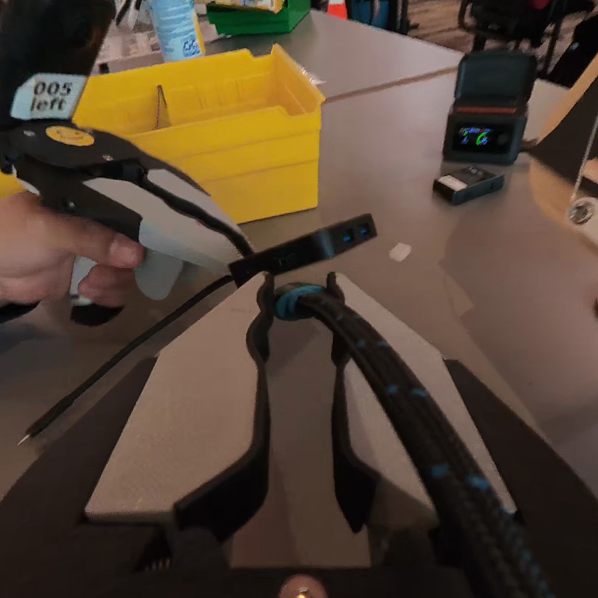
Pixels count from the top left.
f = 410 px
Q: Which lies at the greater depth: the point at (494, 257) or the point at (549, 464)?
A: The point at (494, 257)
Q: Estimate the camera's range to the point at (393, 515).
A: 7 cm
Q: Please report the distance between the lens and the point at (354, 74).
A: 72 cm
Q: Estimate depth: the point at (8, 449).
A: 25 cm
Q: Can you tell me which is farther away, the point at (471, 250) or the point at (116, 27)?
A: The point at (116, 27)
Q: Could you work out the distance between the point at (116, 27) and the point at (494, 257)?
A: 146 cm
Q: how far away is the point at (549, 464) from the point at (471, 250)
A: 30 cm
